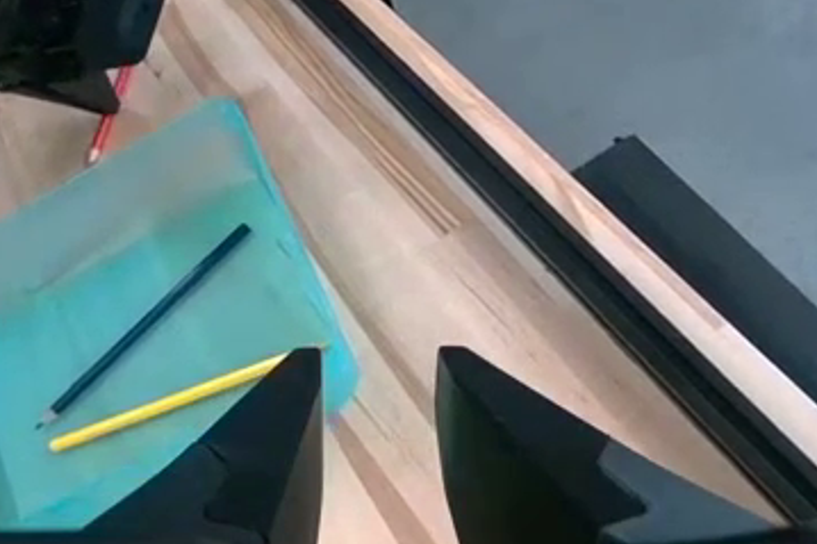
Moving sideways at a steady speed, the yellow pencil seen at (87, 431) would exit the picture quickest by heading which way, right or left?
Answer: left
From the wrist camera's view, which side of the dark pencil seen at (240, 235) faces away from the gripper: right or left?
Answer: left
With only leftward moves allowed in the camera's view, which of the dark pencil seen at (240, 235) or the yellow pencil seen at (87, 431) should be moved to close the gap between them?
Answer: the dark pencil
